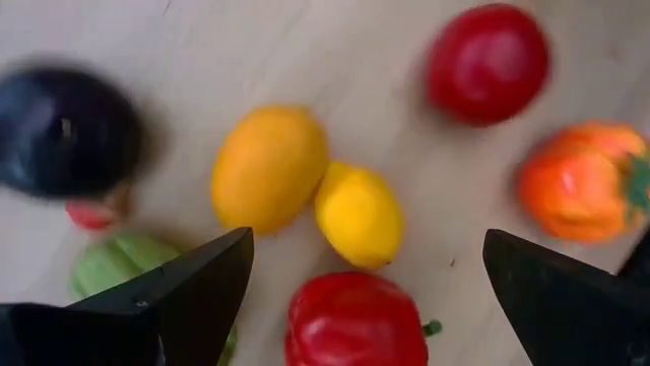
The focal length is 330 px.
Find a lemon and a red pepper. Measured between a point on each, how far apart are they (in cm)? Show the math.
Lemon: pixel (356, 216), depth ≈ 18.0 cm
Red pepper: pixel (353, 320), depth ≈ 17.3 cm
Offset in the image plane ≈ 5.5 cm
Depth offset = 18.0 - 17.3 = 0.7 cm
Straight-line distance = √(offset in the image plane² + depth offset²) = √(5.5² + 0.7²) = 5.5 cm
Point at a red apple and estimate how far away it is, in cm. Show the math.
Pixel: (488, 62)
Edges: (445, 26), (529, 104)
Apparent size = √((529 - 445)² + (104 - 26)²) = 115 px
Actual size ≈ 6.3 cm
Depth = focal length × actual size / apparent size = 330 × 6.3 / 115 = 18.1 cm
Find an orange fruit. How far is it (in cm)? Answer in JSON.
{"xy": [269, 167], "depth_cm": 15.6}
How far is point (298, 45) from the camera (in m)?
0.201
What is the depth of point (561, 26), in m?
0.233
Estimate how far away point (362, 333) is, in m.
0.169
